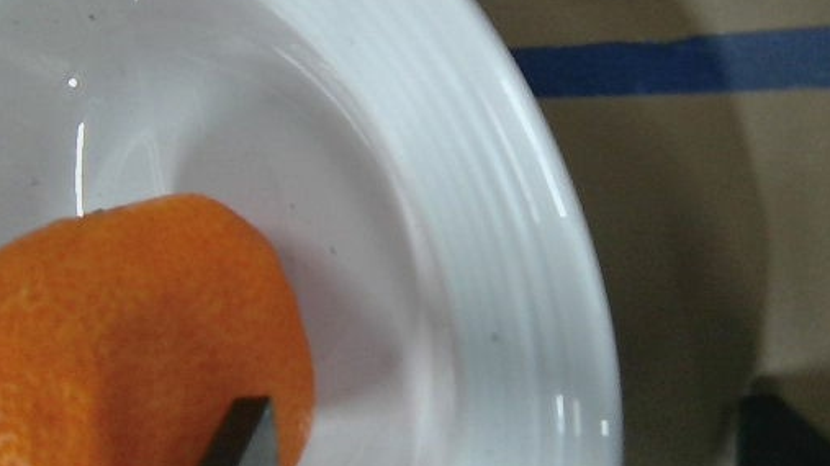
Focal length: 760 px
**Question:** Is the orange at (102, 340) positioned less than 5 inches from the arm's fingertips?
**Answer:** yes

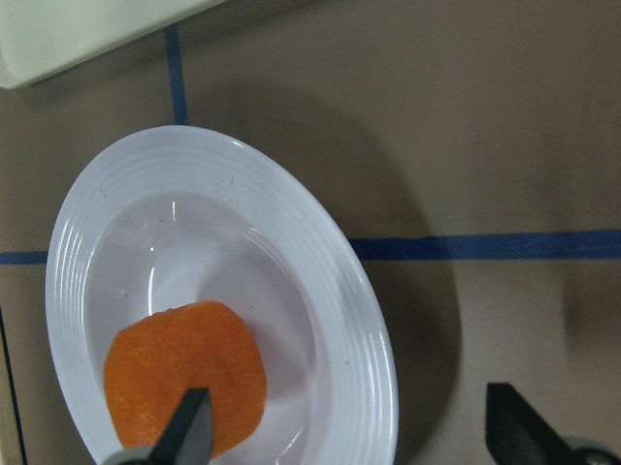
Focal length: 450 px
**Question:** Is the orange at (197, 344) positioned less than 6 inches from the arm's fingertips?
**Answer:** yes

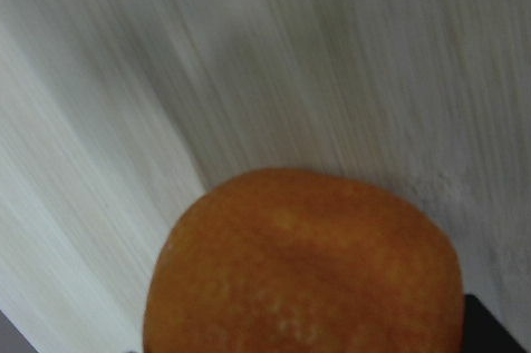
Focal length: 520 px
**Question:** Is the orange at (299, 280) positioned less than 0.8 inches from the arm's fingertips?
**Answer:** no

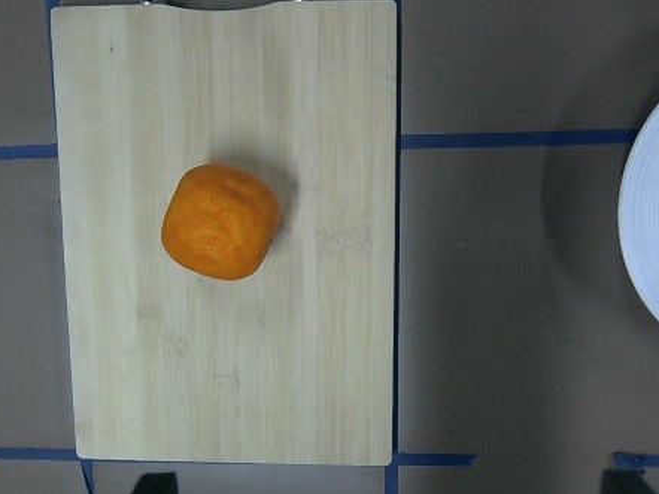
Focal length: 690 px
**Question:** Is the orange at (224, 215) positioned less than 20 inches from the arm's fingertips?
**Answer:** yes

